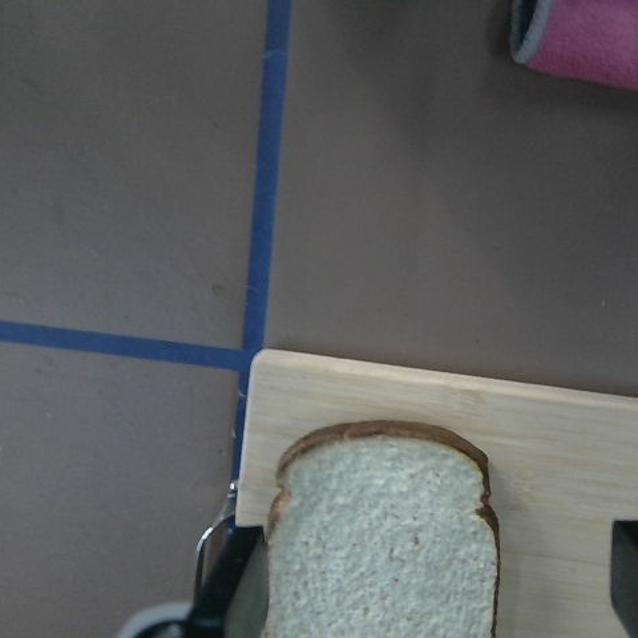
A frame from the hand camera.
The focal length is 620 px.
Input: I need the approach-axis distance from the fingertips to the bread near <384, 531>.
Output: about 9.9 centimetres
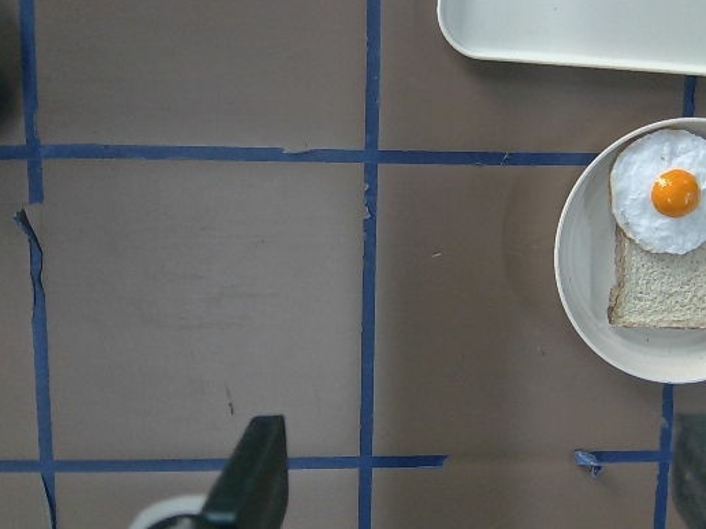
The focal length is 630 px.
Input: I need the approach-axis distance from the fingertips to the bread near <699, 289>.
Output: about 31.6 centimetres
